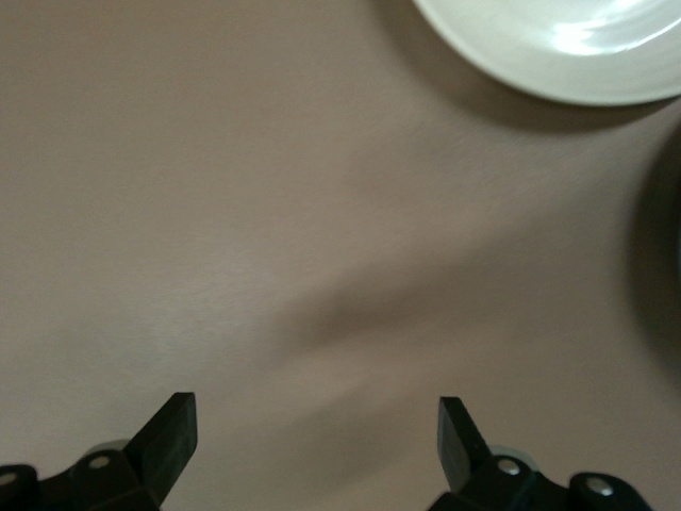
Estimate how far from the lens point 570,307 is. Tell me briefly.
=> Depth: 207 millimeters.
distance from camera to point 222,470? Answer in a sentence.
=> I'd estimate 229 millimeters.
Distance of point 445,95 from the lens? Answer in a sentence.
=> That's 204 millimeters.
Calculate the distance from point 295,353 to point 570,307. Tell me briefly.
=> Roughly 144 millimeters in a straight line.
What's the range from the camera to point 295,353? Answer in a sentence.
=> The camera is 220 millimeters from point 295,353.
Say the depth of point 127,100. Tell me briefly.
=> 217 millimeters, roughly.
